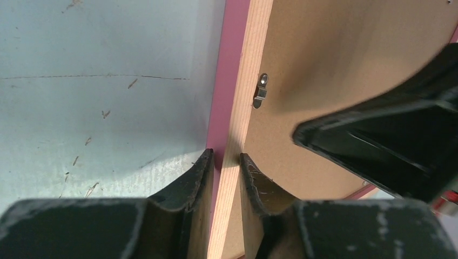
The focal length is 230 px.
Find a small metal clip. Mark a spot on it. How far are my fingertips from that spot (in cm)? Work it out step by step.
Where the fingertips would meet: at (227, 158), depth ≈ 14.9 cm
Small metal clip: at (261, 91), depth ≈ 16.2 cm
Forward = object depth - fingertip depth = 16.2 - 14.9 = 1.3 cm
Right of the fingertips ≈ 2.4 cm
Down from the fingertips ≈ -4.5 cm
Straight-line distance = √(forward² + right² + down²) = √(1.3² + 2.4² + (-4.5)²) = 5.3 cm
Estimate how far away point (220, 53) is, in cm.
13.6
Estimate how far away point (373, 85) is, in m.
0.279
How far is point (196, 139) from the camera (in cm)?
15.0
